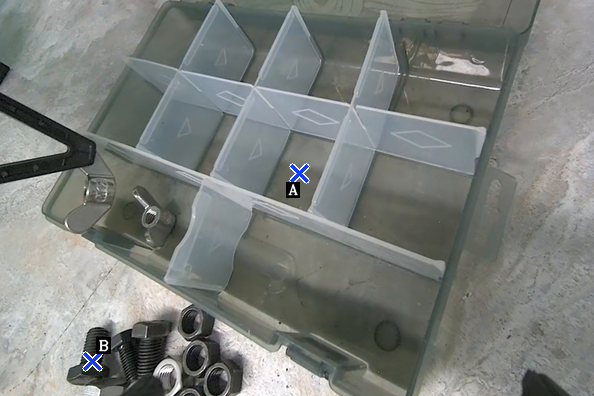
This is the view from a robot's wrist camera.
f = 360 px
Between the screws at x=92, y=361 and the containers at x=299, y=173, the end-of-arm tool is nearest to the containers.
